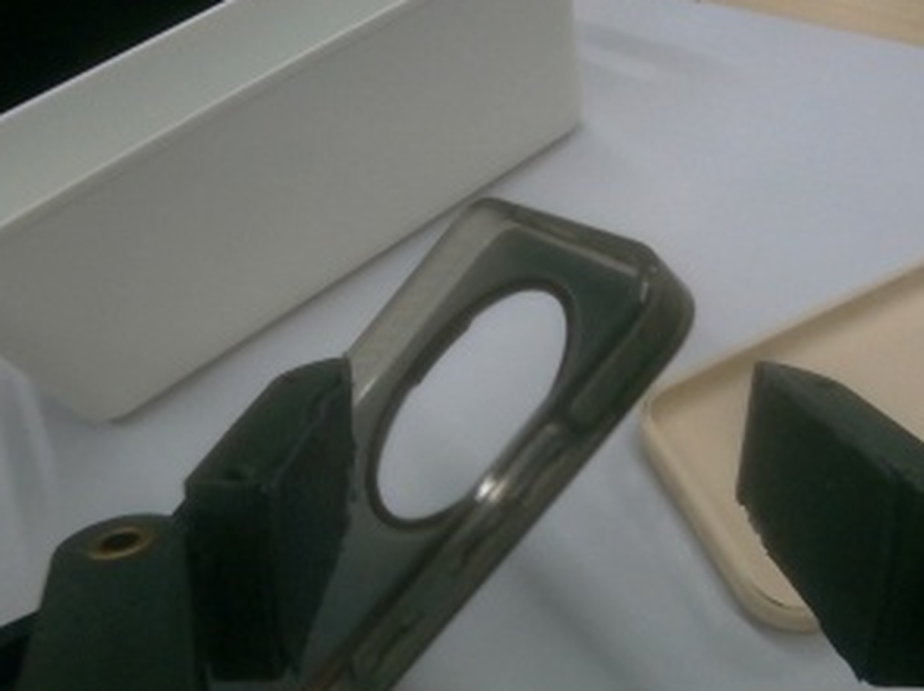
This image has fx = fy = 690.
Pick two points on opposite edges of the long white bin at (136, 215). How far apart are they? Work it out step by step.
Real size: about 13.1 cm
Edge pixels: (173, 28), (309, 297)
Size in pixels = sqrt((309 - 173)^2 + (297 - 28)^2) = 301 px
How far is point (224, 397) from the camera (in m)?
0.27
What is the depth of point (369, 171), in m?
0.27
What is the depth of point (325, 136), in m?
0.26
